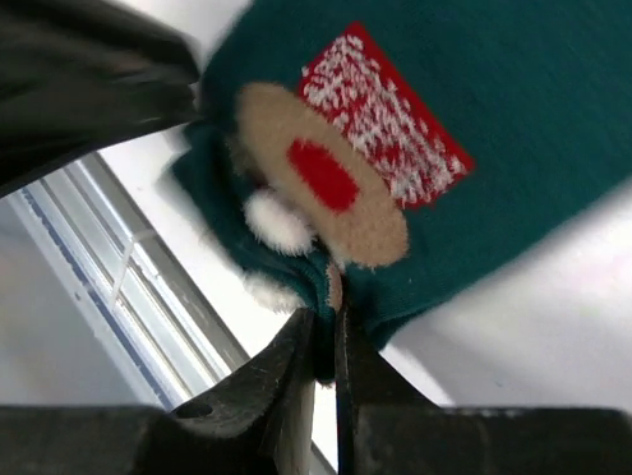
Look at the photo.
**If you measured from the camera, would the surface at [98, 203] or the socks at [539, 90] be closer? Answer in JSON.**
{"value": "socks at [539, 90]"}

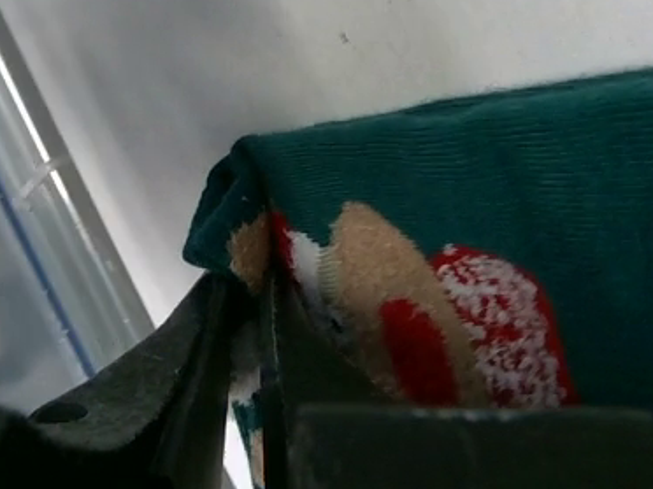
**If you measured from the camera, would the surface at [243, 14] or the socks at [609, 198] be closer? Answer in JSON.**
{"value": "socks at [609, 198]"}

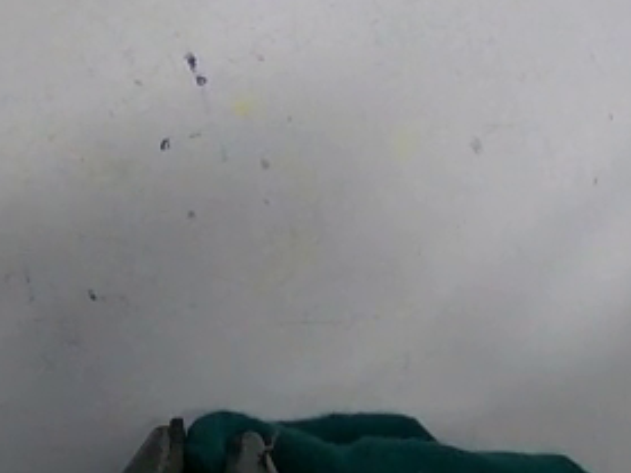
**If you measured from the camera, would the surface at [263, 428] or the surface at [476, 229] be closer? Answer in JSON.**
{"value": "surface at [263, 428]"}

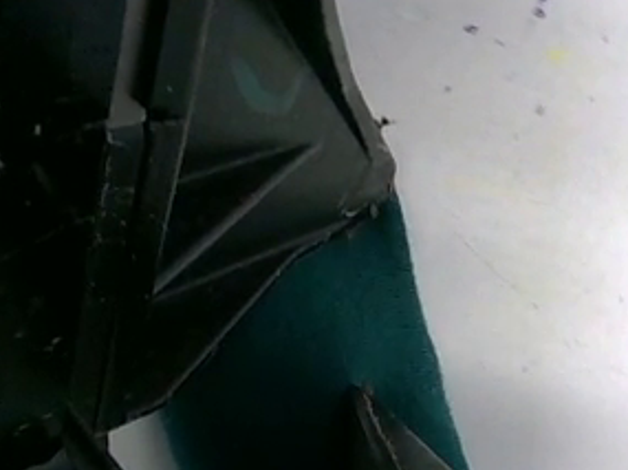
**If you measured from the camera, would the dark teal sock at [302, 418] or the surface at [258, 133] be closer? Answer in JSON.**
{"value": "surface at [258, 133]"}

